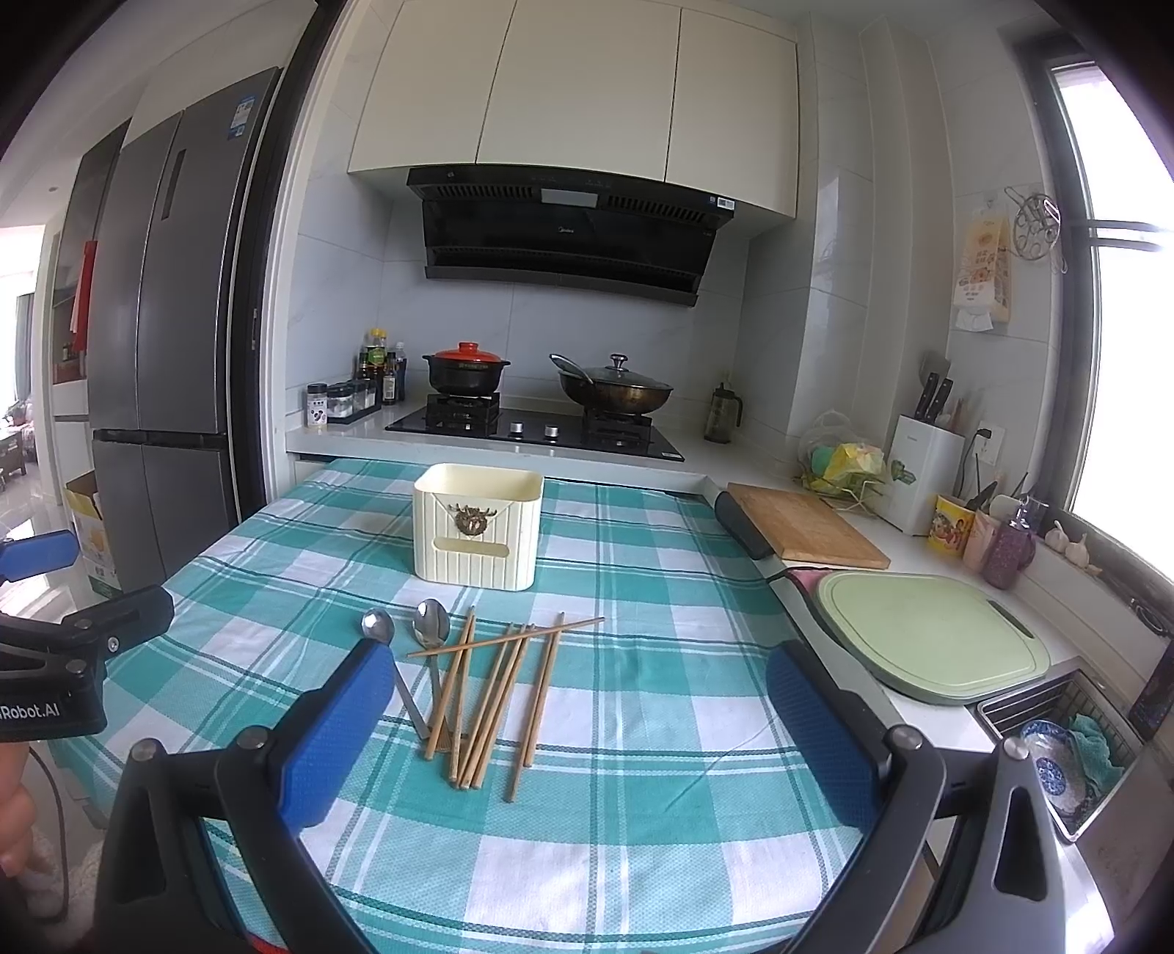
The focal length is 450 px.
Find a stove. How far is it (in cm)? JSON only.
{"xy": [483, 419], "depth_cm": 119.7}
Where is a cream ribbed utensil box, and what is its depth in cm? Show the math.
Position in the image: (475, 518)
Edges: (413, 520), (538, 532)
Apparent size = √((538 − 413)² + (532 − 520)²) = 126 px
Physical size ≈ 15.8 cm
Depth = focal length × physical size / apparent size = 450 × 15.8 / 126 = 56.4 cm
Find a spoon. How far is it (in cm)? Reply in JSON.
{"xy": [376, 624], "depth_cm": 43.8}
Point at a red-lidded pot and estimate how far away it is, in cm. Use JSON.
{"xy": [470, 372], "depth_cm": 115.2}
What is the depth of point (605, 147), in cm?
89.8
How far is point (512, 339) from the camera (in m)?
1.442
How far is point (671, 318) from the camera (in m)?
1.424
